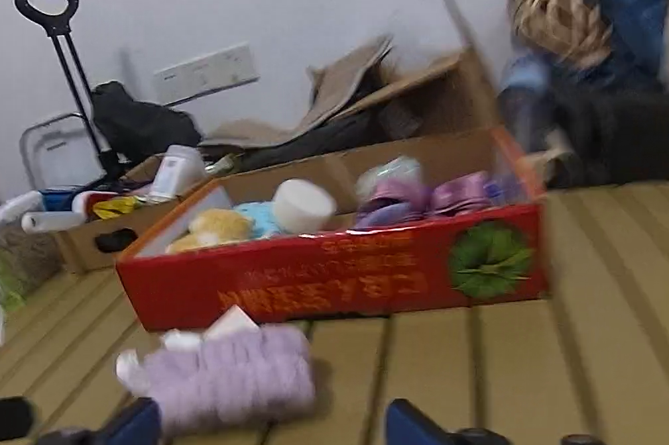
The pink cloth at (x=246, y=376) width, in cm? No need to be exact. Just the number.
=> 5
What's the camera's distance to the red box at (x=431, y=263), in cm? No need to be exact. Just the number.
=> 31
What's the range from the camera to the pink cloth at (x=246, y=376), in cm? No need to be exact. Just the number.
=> 27
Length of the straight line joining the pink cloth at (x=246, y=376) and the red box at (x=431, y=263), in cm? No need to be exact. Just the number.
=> 14
